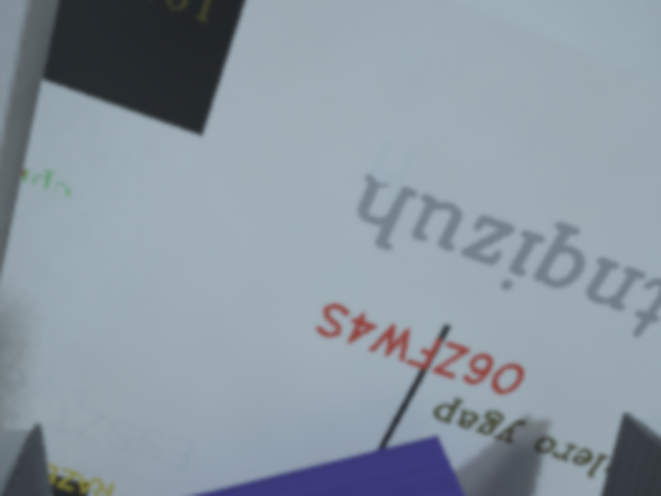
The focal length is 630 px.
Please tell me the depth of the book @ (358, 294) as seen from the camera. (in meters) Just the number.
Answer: 0.100
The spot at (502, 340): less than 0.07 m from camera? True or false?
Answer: False.
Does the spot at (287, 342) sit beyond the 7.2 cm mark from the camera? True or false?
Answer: True.
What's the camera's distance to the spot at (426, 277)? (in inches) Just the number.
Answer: 3.9
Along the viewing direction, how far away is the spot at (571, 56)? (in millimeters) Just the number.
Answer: 92
